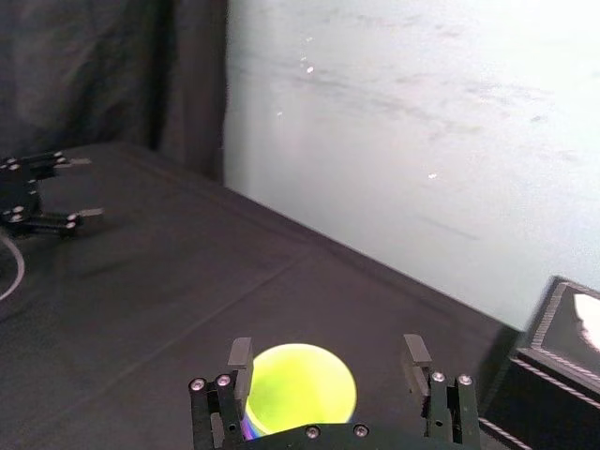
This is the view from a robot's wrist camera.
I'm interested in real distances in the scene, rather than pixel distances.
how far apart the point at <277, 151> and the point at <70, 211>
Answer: ~19.5 inches
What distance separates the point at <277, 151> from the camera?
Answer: Looks like 36.3 inches.
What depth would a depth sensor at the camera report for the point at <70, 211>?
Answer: Somewhere near 21.7 inches.
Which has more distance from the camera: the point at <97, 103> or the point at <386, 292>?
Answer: The point at <97, 103> is deeper.
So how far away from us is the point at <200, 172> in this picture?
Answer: The point at <200, 172> sits about 35.4 inches away.
